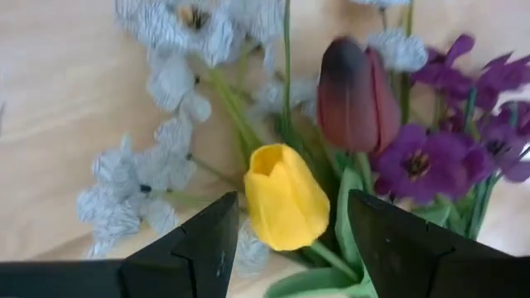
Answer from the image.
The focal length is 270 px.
Operator: Suppose you trimmed away the left half of the picture. Would most of the dark red tulip at 352,94 remain? Answer in JSON.
Robot: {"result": "yes"}
Operator: For someone being photographed and looking back at this camera, is the dark red tulip at 352,94 on their right or left? Answer in JSON.
Robot: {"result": "left"}
Operator: Tearing strips off a print of this image starting at its bottom, which of the yellow tulip at 281,194 or the dark red tulip at 352,94 is torn away first? Answer in JSON.
Robot: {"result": "the yellow tulip"}
